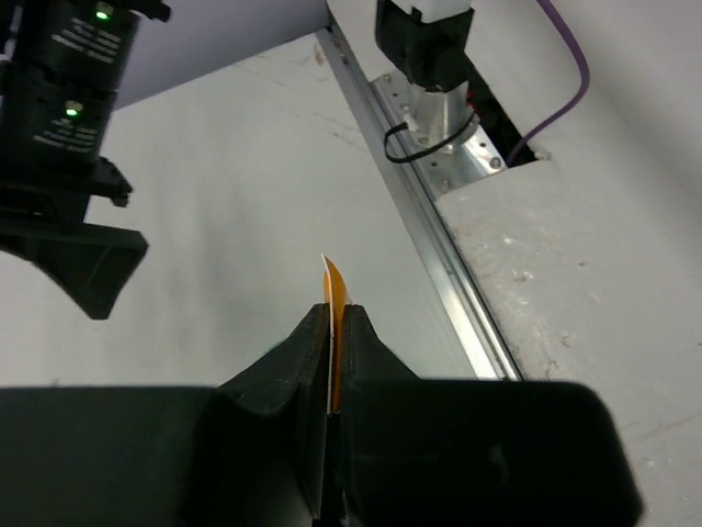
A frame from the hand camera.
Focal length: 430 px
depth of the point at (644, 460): 34.3 cm
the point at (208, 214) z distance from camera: 52.3 cm
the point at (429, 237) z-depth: 46.5 cm
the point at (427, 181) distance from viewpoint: 48.7 cm
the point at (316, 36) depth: 63.2 cm
